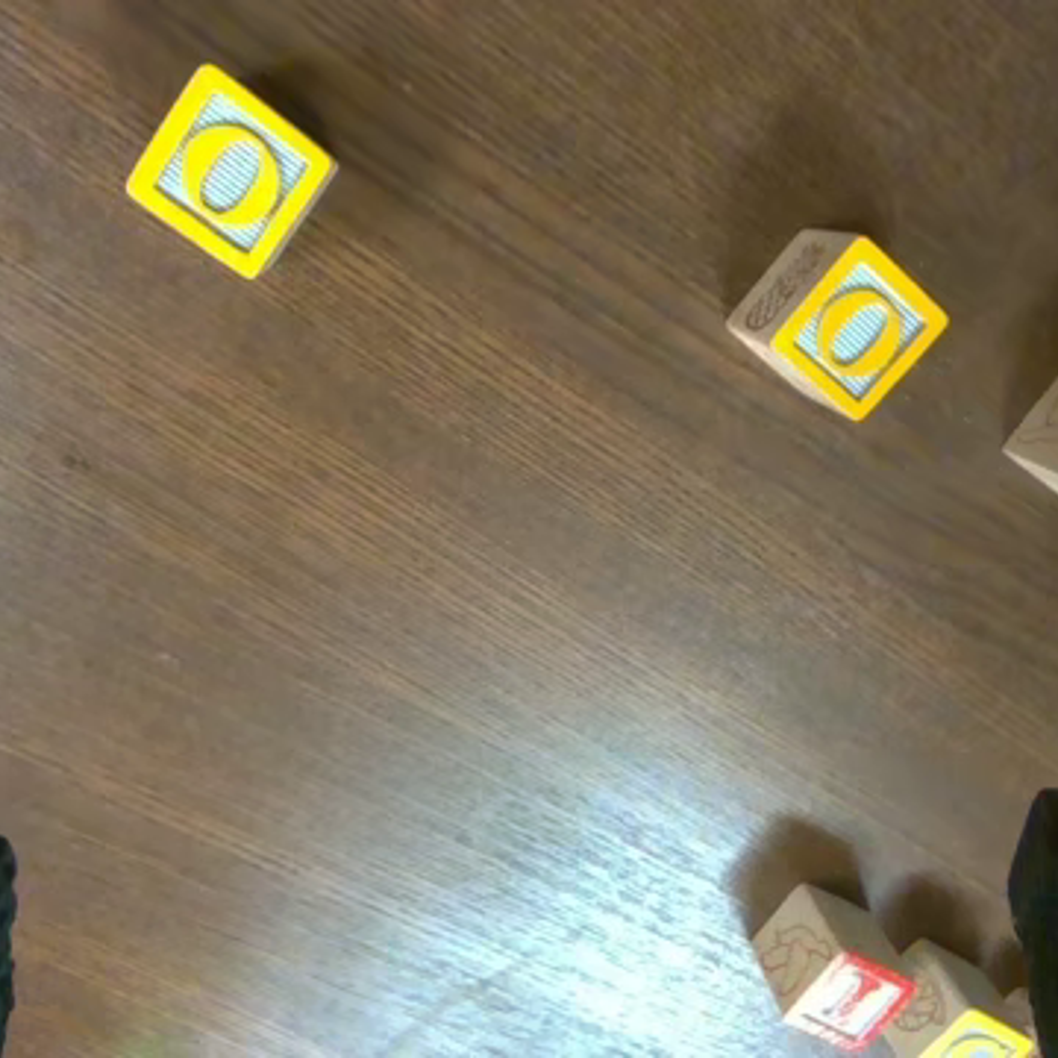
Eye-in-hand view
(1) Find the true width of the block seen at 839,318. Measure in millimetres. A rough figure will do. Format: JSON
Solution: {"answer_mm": 41}
